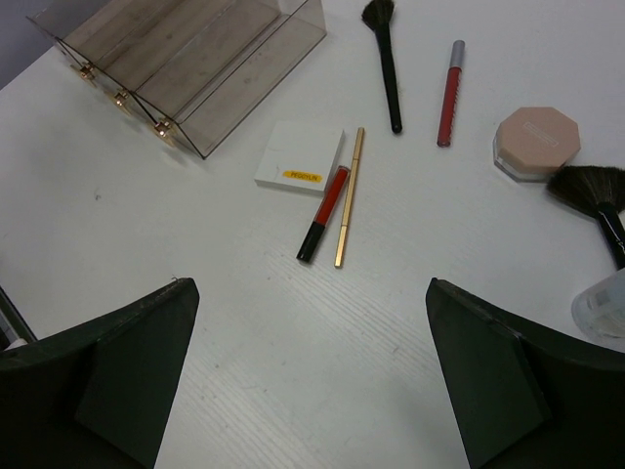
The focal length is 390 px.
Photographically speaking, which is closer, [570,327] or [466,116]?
[570,327]

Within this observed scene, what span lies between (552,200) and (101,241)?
443mm

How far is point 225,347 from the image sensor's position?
0.34 m

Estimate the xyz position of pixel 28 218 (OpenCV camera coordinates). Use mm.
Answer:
(-325, -17, 440)

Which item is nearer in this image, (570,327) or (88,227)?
(570,327)

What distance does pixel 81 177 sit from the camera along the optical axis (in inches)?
17.72

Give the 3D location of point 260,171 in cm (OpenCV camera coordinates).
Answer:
(-5.0, -6.2, 39.1)

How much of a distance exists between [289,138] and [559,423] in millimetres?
364

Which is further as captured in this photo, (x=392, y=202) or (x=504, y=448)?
(x=392, y=202)

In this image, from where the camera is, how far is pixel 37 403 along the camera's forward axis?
0.07 metres

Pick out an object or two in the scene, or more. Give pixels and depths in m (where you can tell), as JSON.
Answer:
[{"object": "black cap", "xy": [312, 241], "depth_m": 0.351}, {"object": "pink compact", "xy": [536, 142], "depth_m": 0.329}, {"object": "black brush", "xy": [384, 59], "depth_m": 0.419}, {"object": "tan pencil", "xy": [349, 195], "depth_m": 0.368}, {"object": "clear bottle", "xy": [605, 308]}]

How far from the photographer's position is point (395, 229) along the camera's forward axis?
35.2 centimetres

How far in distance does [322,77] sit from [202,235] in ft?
0.74

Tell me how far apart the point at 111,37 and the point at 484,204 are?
1.659 feet

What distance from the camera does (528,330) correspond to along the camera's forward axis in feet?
0.29

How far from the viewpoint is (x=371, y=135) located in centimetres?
39.6

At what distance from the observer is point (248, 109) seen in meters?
0.44

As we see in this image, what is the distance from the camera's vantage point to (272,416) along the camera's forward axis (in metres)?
0.31
